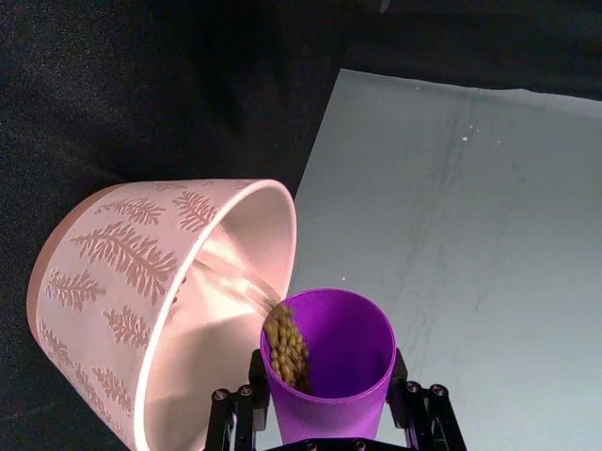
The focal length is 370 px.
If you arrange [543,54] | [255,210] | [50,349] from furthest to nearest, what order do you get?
[543,54] > [255,210] > [50,349]

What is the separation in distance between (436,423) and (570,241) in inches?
26.07

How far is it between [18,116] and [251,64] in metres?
0.169

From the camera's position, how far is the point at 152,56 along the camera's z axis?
18.5 centimetres

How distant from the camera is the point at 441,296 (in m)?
0.663

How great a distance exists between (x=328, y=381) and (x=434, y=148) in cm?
64.2

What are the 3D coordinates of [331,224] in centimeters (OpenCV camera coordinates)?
(6.2, -0.4, 73.3)

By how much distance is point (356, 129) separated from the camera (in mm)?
762

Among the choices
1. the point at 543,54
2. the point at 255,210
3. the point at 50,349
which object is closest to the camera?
the point at 50,349

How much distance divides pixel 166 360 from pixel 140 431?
9.0 cm

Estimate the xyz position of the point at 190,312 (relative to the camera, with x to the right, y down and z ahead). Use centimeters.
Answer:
(-6.9, 5.4, 23.1)

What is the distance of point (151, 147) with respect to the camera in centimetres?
20.2

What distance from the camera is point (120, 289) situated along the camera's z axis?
0.127m

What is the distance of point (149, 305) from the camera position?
0.120 m

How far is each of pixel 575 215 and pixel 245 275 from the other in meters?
0.658

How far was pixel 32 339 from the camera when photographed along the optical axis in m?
0.167

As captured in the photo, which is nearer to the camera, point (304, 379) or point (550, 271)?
point (304, 379)

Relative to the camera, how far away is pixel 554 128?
2.223 feet

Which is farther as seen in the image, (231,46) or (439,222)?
(439,222)

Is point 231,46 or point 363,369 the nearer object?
point 363,369

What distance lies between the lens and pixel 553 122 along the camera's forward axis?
0.680 meters

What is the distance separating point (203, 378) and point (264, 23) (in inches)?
9.68

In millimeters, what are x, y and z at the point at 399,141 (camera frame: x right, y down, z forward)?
(197, -169, 737)
